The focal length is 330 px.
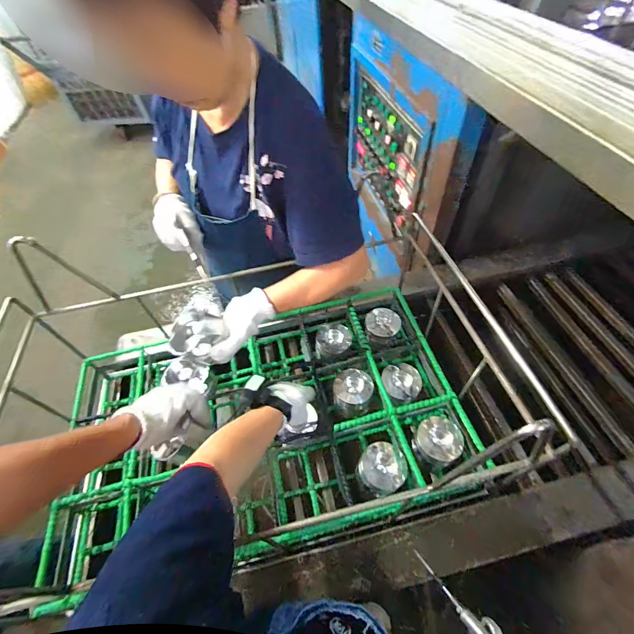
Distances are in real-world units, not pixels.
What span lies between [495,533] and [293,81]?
85.2cm

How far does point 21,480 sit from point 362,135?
4.438 ft

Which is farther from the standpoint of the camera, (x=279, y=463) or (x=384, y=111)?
(x=384, y=111)

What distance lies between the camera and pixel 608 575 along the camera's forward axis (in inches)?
22.09

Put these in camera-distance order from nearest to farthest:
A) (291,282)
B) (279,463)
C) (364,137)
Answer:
1. (291,282)
2. (279,463)
3. (364,137)

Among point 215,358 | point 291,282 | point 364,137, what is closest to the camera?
point 215,358

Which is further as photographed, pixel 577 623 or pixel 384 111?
pixel 384 111

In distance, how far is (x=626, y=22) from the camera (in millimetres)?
1286

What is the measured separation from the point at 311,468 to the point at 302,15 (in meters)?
2.27

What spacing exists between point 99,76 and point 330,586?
868mm

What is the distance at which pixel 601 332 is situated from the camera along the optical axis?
2.991ft

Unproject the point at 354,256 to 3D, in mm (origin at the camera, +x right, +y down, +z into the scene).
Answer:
(73, -117, 634)

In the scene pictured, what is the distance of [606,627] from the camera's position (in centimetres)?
56.7

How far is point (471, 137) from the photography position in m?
0.70

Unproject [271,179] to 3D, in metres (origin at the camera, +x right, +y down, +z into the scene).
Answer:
(-0.081, -0.243, 0.581)

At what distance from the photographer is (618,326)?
0.91 m

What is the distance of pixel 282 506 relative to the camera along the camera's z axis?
64.7cm

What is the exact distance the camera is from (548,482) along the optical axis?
66.9 cm

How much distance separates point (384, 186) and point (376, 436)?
33.42 inches

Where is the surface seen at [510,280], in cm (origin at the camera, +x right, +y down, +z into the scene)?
(59.4, -11.2, 101.0)

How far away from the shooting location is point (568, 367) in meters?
0.89

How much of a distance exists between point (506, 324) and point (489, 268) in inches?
7.05

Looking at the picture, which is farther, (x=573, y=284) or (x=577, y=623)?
(x=573, y=284)
